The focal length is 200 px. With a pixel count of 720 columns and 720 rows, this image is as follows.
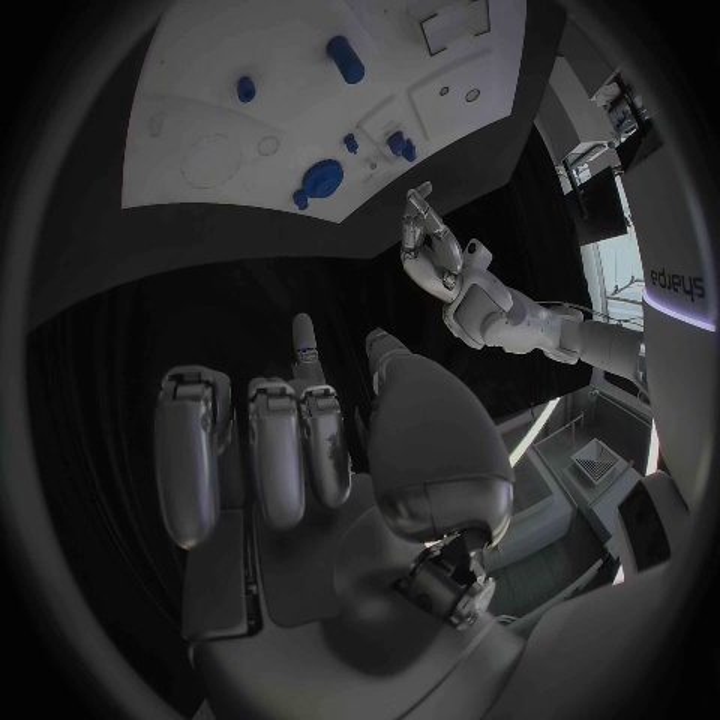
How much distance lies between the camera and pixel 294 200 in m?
0.26

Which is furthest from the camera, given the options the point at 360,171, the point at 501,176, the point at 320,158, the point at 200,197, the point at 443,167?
the point at 501,176

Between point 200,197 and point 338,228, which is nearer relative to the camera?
point 200,197

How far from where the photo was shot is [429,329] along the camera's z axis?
1.03 meters

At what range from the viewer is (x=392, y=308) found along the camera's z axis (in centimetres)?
99.0

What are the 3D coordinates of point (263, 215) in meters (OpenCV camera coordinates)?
(-0.144, -0.183, 0.271)

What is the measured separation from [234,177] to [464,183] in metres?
0.56

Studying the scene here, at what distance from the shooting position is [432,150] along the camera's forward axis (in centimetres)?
26.9

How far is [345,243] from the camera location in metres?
0.56

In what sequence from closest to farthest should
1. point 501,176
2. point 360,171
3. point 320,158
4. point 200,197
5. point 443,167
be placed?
point 200,197
point 320,158
point 360,171
point 443,167
point 501,176

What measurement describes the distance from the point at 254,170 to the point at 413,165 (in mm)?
280

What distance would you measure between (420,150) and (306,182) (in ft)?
0.66

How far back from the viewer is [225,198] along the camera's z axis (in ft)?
0.63

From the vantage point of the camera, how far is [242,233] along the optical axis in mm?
283

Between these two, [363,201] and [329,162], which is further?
[363,201]

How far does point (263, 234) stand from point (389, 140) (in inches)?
9.74

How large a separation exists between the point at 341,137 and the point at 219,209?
0.17 metres

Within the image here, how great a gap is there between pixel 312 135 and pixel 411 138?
0.506 ft

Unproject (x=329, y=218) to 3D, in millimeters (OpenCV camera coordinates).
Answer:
(-52, -237, 382)

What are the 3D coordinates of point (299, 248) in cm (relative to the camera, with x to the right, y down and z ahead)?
(-13.3, -21.6, 45.0)

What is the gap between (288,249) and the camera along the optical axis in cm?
43.2

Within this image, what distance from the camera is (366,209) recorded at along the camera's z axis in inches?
16.29

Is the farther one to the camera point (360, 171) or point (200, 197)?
point (360, 171)
